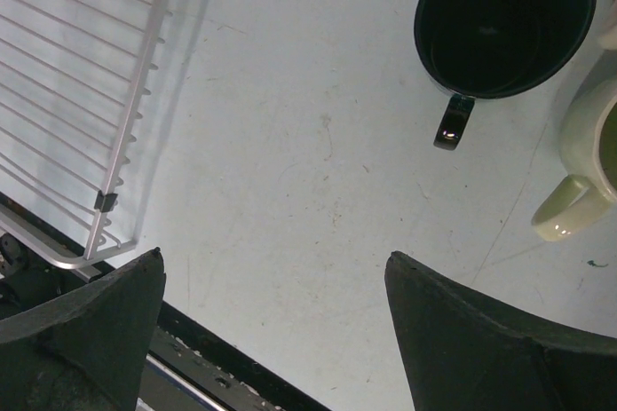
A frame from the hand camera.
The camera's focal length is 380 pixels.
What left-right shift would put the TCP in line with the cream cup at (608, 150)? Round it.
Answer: right: 9 inches
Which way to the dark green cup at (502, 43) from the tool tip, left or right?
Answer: right
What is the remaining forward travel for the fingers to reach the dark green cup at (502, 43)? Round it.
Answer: 8 inches
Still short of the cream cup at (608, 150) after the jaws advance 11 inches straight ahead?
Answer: no
